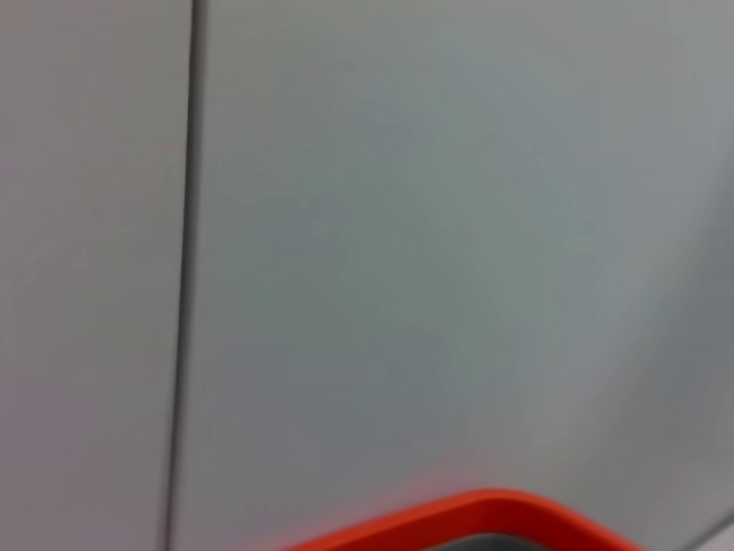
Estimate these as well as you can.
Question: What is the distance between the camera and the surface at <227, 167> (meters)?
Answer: Looks like 0.263 meters.

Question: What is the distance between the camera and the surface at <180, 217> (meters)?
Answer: Looks like 0.256 meters.

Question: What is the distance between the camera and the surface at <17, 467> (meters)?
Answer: Looks like 0.248 meters.

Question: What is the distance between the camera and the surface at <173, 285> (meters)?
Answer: Looks like 0.263 meters.

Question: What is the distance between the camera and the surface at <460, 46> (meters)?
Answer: Looks like 0.318 meters.

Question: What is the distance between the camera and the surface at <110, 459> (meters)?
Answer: Looks like 0.269 meters.

